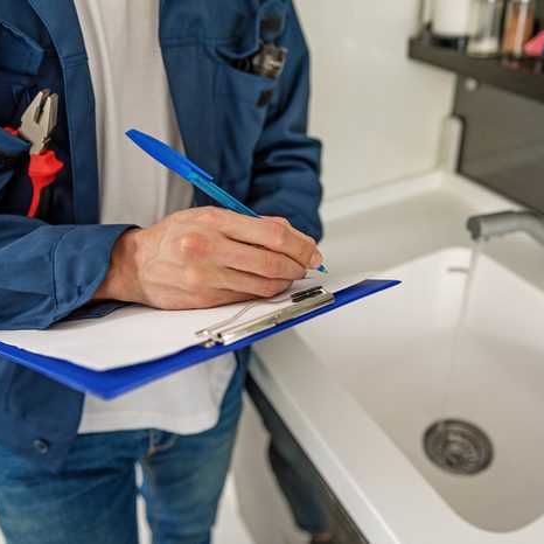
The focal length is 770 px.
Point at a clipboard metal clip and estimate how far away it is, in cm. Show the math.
Position in the image: (266, 320)
Opposite edges: (197, 335), (332, 293)
Span in pixels = sqrt((332 - 197)^2 + (335 - 293)^2) = 141 px
Actual span: about 10.1 cm
Distance from the camera = focal length * actual span / span in pixels = 770 * 10.1 / 141 = 55.2 cm
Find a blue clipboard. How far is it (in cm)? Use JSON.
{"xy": [158, 367], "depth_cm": 50.3}
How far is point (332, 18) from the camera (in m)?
0.977
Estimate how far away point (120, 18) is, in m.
0.680
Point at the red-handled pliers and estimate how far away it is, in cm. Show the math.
Position in the image: (39, 141)
Opposite edges: (33, 216), (40, 91)
Span in pixels = sqrt((40 - 33)^2 + (216 - 91)^2) = 125 px
Actual span: about 10.5 cm
Distance from the camera = focal length * actual span / span in pixels = 770 * 10.5 / 125 = 64.7 cm
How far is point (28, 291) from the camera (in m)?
0.598
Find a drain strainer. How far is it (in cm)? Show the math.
Position in the image: (458, 446)
Opposite edges: (424, 434), (490, 459)
Span in pixels = sqrt((490 - 424)^2 + (459 - 434)^2) = 71 px
Actual span: about 9.1 cm
Distance from the camera = focal length * actual span / span in pixels = 770 * 9.1 / 71 = 98.7 cm
